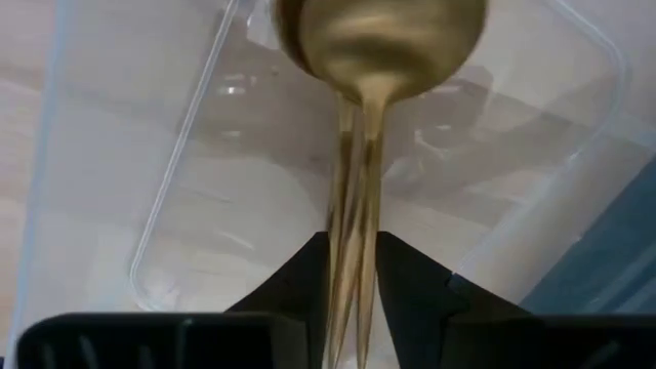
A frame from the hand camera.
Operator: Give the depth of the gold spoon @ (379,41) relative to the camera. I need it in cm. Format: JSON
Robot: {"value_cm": 8.0}
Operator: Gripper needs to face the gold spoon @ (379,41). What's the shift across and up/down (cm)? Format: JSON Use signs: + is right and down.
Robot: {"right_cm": 0.2, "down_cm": -6.0}
